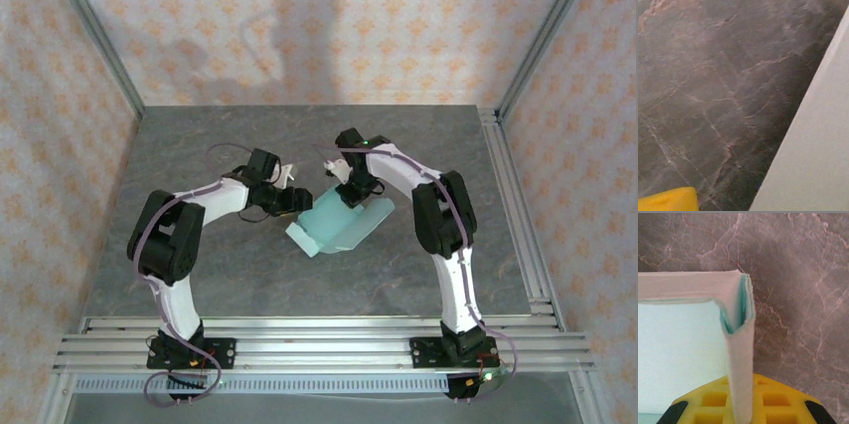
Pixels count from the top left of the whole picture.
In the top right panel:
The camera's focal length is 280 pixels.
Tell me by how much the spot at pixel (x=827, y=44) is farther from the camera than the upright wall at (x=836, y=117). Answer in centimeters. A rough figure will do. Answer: 5 centimeters.
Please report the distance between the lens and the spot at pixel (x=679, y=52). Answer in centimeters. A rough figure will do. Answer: 11 centimeters.
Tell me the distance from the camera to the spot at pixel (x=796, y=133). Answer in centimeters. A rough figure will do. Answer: 10 centimeters.
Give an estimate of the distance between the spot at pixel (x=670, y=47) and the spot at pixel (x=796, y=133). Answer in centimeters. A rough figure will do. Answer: 6 centimeters.
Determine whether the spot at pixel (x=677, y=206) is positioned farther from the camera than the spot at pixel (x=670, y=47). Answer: No.
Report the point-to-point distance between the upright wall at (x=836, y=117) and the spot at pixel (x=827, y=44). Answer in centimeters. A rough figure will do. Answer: 7 centimeters.
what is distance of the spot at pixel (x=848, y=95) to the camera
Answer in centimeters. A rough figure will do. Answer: 10 centimeters.
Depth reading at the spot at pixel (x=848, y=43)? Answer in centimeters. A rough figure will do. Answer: 11 centimeters.
